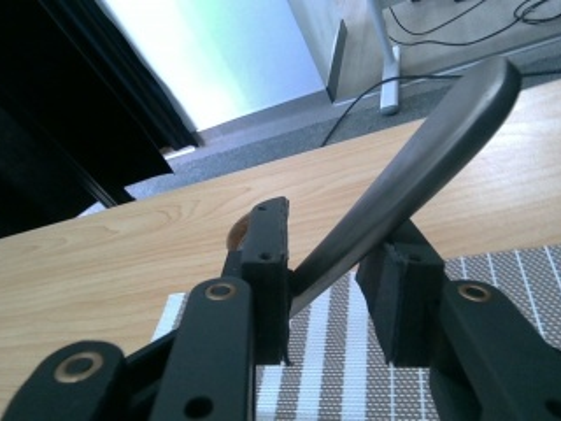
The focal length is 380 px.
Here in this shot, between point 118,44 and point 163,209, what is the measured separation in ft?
5.22

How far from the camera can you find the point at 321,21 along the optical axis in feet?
5.87

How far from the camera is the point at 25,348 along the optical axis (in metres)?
0.32

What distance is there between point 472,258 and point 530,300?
34 millimetres

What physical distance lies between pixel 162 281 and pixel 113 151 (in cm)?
127.4

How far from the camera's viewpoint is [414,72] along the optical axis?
1.51 m

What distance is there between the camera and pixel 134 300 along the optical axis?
301 mm

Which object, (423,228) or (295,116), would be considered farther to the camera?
(295,116)

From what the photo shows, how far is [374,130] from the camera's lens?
1.38m

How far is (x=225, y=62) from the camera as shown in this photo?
66.45 inches

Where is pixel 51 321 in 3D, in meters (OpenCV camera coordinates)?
(-0.198, 0.096, 0.334)

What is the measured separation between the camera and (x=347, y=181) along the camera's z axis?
284 mm

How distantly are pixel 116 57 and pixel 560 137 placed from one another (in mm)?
1845

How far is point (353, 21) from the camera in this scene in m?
2.20

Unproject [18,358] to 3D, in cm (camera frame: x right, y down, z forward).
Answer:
(-21.5, 12.2, 31.7)

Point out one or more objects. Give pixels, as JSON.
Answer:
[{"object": "dark knife handle", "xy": [419, 167]}]

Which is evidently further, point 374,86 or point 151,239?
point 374,86

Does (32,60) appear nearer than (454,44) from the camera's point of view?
Yes
